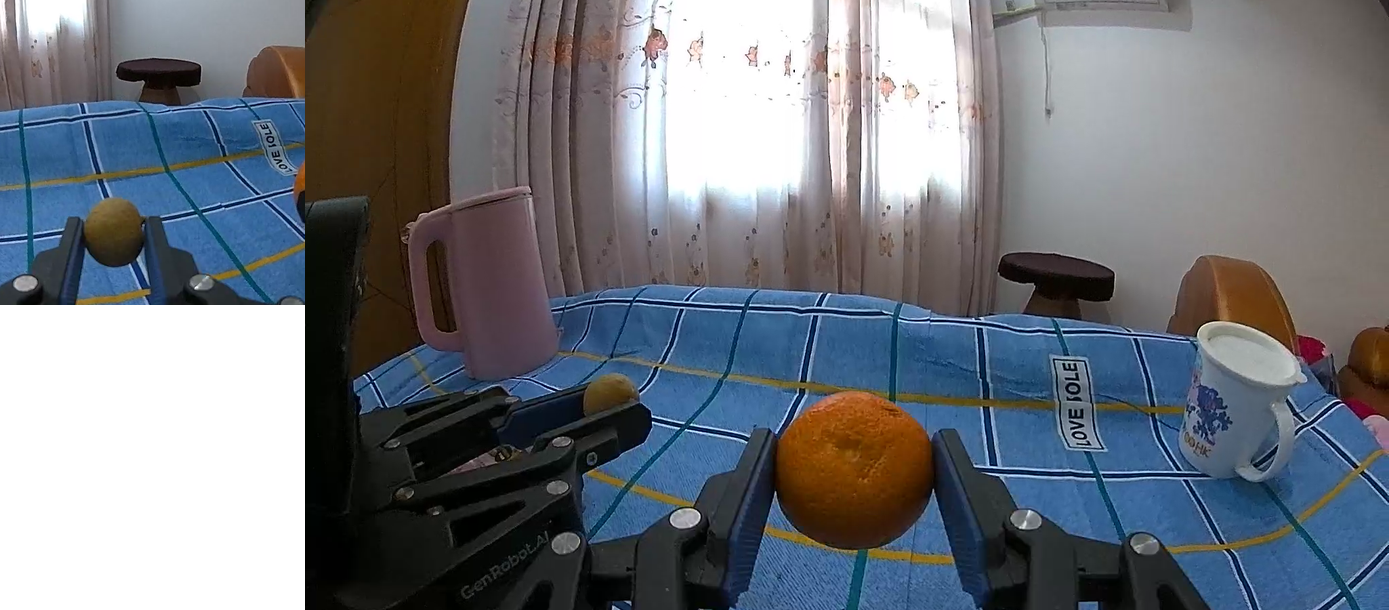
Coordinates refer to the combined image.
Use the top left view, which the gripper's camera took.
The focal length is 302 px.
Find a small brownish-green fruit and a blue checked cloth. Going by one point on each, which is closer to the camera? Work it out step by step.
Small brownish-green fruit: at (113, 232), depth ≈ 10.8 cm
Blue checked cloth: at (3, 158), depth ≈ 33.0 cm
Compare the depths: 10.8 < 33.0
Closer: small brownish-green fruit
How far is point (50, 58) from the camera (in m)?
1.73
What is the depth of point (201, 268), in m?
0.21
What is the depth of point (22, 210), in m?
0.28
